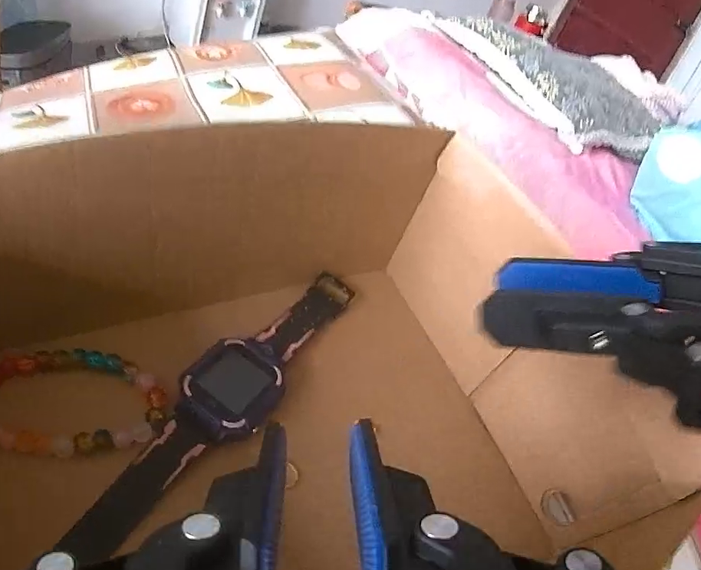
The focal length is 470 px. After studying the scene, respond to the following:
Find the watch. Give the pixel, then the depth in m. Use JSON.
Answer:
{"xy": [232, 380], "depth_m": 0.210}

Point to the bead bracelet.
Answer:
(58,400)

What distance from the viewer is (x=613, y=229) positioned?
0.42 meters

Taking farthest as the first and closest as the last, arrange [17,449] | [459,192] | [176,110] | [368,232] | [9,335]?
[176,110] > [368,232] > [459,192] > [9,335] > [17,449]

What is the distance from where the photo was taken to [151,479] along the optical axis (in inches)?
6.86

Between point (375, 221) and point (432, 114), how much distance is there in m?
0.30

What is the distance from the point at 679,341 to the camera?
0.316ft

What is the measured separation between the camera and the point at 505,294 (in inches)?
5.51

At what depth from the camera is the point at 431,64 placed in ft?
1.78

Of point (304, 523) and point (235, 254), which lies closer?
point (304, 523)

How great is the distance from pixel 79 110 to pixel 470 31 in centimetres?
54.7

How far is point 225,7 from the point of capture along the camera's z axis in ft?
4.59

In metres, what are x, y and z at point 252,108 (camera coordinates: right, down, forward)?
(-0.088, -0.165, 0.410)

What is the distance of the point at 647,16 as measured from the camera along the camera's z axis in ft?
6.47

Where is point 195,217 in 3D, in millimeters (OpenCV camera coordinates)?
(-69, -31, 203)

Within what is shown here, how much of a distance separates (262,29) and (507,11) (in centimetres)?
105.2

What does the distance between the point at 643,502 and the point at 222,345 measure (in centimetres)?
21.6

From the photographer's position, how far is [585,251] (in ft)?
1.33

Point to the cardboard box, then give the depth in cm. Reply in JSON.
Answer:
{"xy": [127, 208], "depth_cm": 17.9}

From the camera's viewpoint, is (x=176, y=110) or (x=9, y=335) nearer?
(x=9, y=335)
